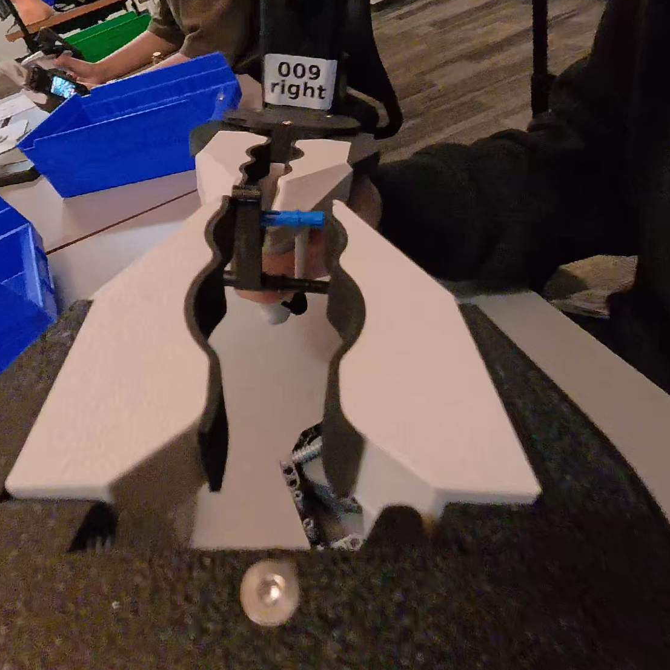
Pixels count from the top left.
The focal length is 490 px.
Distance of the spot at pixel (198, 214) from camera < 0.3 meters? Yes.
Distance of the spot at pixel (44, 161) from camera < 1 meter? Yes.
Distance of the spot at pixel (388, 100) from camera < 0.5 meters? No.
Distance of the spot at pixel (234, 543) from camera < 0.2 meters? No.
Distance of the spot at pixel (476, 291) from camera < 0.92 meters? Yes.
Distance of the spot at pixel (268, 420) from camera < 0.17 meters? No.
